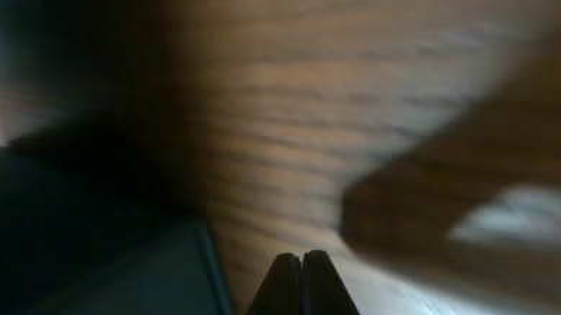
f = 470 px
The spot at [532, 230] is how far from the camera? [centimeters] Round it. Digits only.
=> 7
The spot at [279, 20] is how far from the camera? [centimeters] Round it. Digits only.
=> 9
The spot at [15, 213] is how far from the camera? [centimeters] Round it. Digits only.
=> 17
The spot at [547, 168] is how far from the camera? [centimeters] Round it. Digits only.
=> 6
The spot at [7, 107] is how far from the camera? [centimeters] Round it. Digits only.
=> 24
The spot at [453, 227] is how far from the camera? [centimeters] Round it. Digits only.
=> 8
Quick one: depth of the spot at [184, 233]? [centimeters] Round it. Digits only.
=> 14
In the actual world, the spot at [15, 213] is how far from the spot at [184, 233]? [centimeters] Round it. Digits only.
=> 7
